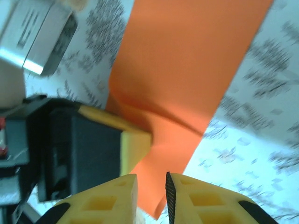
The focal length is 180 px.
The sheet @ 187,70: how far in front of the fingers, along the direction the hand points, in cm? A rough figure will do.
6 cm

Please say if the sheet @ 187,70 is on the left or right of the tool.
right

